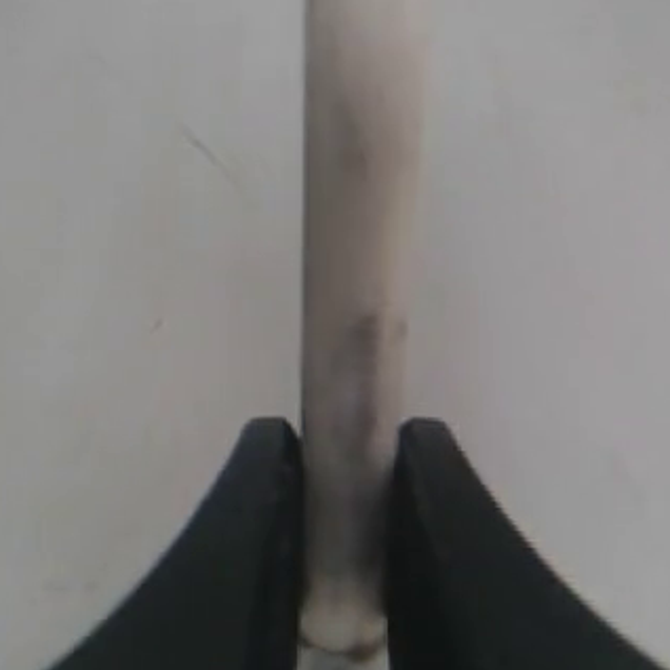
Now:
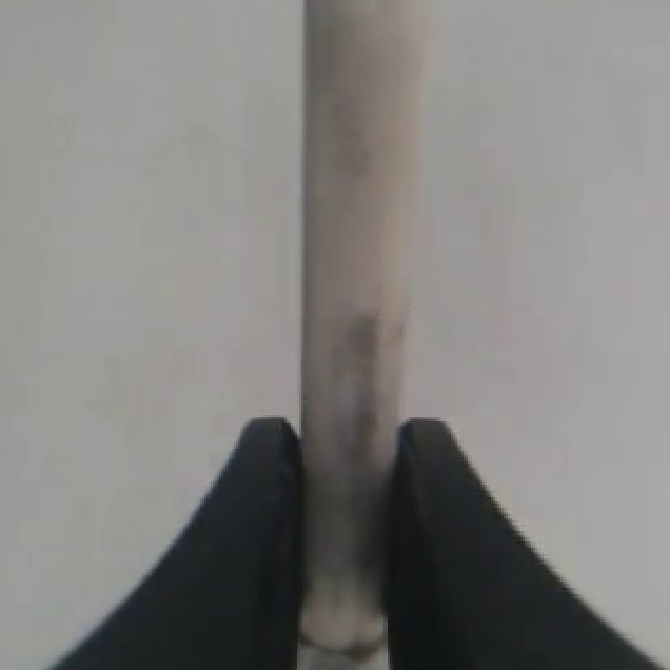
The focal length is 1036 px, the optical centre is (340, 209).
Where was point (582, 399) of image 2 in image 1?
[417, 314]
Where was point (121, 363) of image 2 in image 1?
out of view
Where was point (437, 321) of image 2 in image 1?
[292, 234]
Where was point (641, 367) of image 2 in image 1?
[478, 295]
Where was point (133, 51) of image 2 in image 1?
out of view
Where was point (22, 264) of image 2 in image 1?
out of view
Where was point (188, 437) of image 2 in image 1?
[25, 304]
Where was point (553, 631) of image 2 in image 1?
on the gripper
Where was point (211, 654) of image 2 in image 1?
on the gripper
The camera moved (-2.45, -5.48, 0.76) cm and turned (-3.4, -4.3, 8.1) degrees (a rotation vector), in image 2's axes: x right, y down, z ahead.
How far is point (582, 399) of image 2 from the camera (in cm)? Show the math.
Same point in image 1: (417, 314)
Lens distortion: small
Corrected for the turn = (417, 314) rotated by (3.4, 4.3, -8.1) degrees = (505, 236)
Shift in y = 236 - 399 = -163 px
Pixels from centre = 236 - 209 = 27 px
Depth = (focal length * move down - pixels from centre * move ahead) / shift = (1036 * (-5.48) - 27 * 0.76) / (-163) = (-5677.28 - 20.52) / (-163) = -5697.8 / (-163) = 35.0 cm
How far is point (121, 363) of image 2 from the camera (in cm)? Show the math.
Same point in image 1: out of view, so can't triangulate
Estimated depth ≈ 39.0 cm
